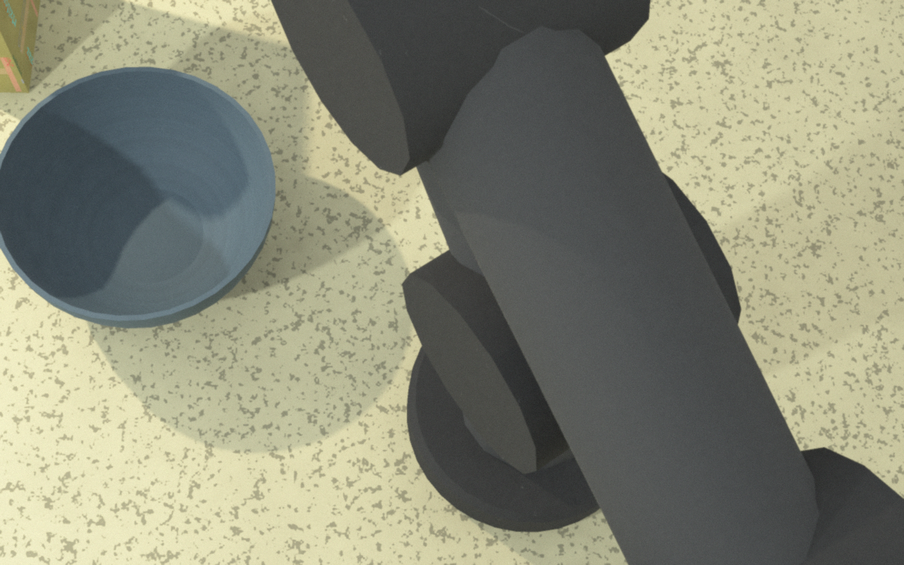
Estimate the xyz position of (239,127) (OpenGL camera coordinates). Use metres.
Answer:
(-0.124, 0.090, -0.765)

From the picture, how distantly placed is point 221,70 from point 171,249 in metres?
0.128

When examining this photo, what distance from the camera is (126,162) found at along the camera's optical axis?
79.6 centimetres

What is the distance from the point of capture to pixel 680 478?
1.578 ft

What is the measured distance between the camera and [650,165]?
498mm

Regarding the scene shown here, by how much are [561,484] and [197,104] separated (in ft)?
1.004

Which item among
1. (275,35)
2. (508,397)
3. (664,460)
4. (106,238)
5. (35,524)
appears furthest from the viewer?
(275,35)

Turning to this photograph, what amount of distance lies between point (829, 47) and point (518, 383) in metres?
0.447

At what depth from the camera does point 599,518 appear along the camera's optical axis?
2.446 feet

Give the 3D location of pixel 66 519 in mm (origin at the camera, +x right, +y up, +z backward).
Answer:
(-213, -131, -726)

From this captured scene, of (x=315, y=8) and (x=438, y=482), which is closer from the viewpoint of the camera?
(x=315, y=8)

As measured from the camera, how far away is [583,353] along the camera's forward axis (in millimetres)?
485

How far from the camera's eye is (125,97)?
773 millimetres

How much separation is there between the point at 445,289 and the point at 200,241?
0.915ft

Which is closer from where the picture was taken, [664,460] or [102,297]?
[664,460]

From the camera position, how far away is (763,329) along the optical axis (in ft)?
2.608

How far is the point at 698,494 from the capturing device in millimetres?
480
